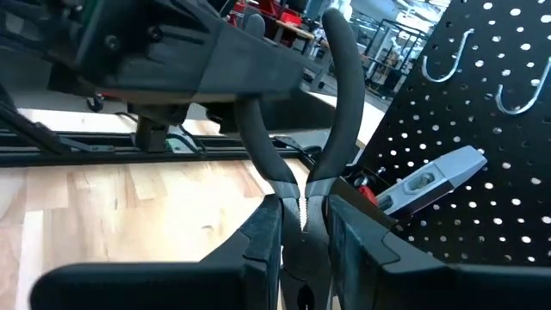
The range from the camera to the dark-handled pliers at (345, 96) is 0.108 m.
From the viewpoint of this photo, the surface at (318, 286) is 0.097 m away.
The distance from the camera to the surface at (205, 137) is 0.626 m.
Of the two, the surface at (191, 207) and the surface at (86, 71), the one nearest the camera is the surface at (86, 71).
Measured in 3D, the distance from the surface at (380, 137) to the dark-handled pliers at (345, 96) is 0.283 m.
